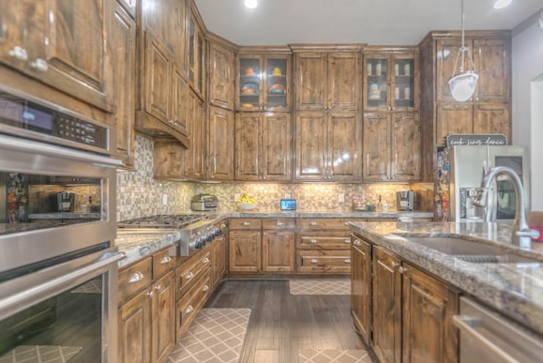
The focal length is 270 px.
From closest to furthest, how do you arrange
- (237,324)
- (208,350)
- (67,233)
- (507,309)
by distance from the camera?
(507,309)
(67,233)
(208,350)
(237,324)

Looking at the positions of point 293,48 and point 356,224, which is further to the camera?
point 293,48

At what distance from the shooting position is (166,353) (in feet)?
5.81

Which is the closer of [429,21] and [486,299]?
[486,299]

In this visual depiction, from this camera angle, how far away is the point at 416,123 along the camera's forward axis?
3947 mm

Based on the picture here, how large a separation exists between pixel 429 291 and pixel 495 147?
311 cm

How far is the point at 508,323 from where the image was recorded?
0.67m

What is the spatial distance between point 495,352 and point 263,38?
4081 mm

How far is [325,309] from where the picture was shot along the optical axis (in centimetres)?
274

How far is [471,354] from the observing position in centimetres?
81

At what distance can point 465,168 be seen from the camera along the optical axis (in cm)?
321

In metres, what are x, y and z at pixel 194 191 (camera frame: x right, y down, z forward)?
(-1.18, 0.16, 4.15)

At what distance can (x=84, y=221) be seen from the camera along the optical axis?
978 millimetres

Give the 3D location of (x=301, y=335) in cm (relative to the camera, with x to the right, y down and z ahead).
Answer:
(26, 132, 225)

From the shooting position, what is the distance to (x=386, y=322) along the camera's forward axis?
1576 millimetres

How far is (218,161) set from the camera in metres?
3.87

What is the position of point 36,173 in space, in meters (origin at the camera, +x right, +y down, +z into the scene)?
(-0.66, -0.02, 0.77)

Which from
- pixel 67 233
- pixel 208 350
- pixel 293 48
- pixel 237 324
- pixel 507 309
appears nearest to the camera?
pixel 507 309

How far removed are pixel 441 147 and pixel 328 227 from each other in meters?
1.90

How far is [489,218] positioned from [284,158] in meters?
2.66

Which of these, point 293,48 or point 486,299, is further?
point 293,48

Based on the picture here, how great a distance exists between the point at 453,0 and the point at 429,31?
660 mm

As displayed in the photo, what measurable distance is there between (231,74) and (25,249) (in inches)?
148
